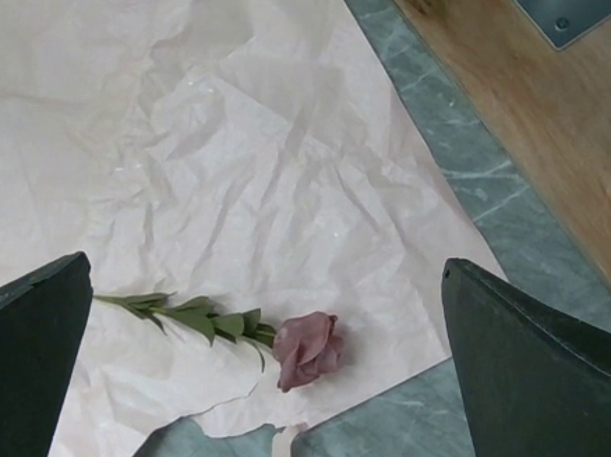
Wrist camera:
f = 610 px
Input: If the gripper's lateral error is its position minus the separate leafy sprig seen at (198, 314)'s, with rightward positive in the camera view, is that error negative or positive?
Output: positive
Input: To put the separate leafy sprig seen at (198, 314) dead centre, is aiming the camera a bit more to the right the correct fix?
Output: no
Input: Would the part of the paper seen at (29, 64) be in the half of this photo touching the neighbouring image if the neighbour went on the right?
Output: no
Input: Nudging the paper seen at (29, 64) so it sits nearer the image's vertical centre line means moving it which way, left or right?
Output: right
